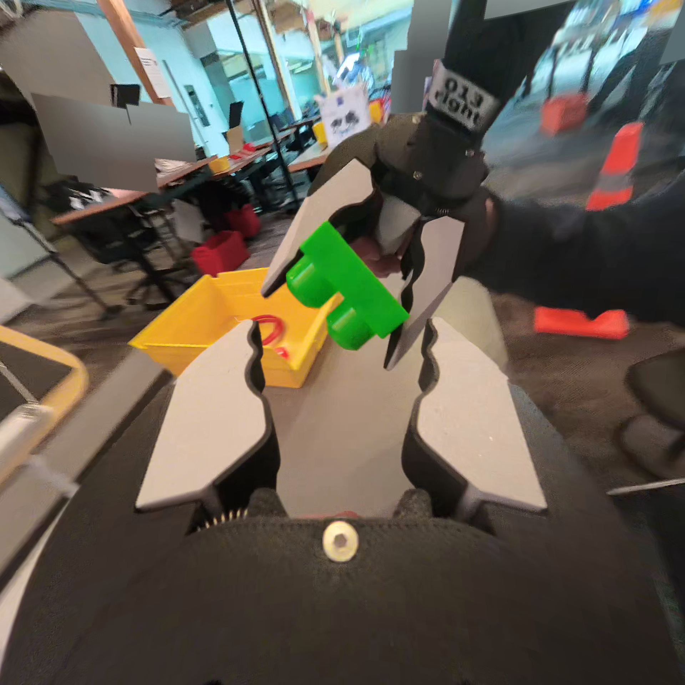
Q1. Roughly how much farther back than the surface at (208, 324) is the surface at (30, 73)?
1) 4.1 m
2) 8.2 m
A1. 1

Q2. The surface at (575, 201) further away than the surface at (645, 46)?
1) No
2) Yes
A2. 1

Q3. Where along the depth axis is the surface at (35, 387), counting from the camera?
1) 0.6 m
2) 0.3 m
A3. 2

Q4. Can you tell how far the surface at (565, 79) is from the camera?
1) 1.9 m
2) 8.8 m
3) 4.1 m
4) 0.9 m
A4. 3

